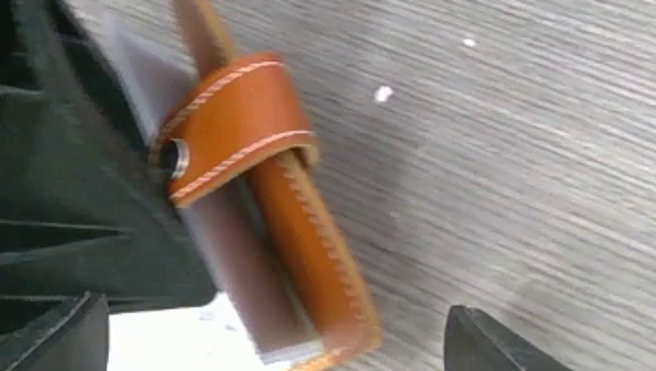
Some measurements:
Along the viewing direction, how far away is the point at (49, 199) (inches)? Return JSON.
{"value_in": 6.4}

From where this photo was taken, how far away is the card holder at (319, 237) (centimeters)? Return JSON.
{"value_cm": 18.3}

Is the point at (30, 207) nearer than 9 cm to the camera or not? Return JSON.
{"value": false}

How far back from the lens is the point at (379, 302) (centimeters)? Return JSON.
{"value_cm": 24.0}

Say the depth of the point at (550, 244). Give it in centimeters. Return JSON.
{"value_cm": 22.9}

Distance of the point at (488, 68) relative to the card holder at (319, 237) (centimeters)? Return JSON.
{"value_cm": 8.7}

